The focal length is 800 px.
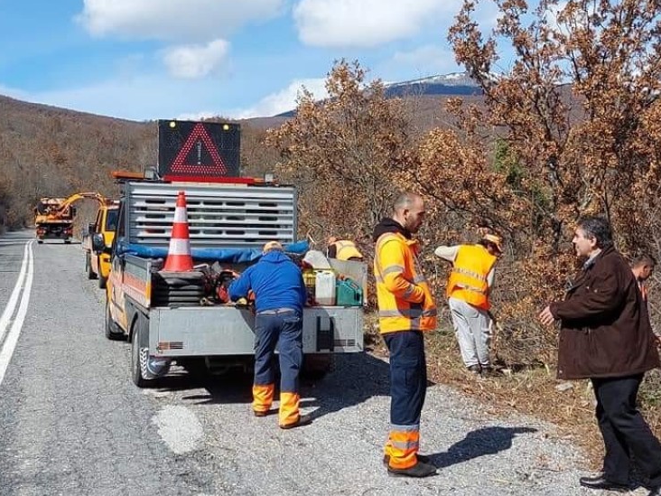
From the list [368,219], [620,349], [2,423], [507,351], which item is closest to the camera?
[620,349]

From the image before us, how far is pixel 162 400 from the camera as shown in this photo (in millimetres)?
7353

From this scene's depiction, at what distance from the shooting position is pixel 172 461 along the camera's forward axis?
550 cm

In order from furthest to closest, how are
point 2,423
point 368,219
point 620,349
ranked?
point 368,219 → point 2,423 → point 620,349

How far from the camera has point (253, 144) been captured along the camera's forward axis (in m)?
36.0

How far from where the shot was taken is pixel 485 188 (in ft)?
30.2

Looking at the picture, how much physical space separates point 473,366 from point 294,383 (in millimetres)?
2857

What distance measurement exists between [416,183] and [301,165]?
6362mm

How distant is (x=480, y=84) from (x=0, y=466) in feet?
22.6

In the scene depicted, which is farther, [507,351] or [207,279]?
[507,351]

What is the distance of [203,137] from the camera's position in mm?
11518

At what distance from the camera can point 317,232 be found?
56.3ft

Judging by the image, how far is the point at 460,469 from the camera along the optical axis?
5471 millimetres

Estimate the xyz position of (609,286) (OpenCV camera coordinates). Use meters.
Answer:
(1.67, 0.23, 4.81)

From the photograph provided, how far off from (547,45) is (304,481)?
19.9ft

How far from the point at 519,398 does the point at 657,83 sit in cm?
358

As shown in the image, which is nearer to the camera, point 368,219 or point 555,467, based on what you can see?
point 555,467

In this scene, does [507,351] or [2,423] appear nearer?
[2,423]

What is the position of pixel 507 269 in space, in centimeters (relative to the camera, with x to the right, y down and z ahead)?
(230, 28, 1036)

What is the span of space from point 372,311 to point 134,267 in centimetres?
585

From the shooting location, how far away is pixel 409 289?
17.3 ft

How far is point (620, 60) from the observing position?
8426mm

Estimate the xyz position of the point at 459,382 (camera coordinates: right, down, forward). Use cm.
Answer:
(135, 141, 840)
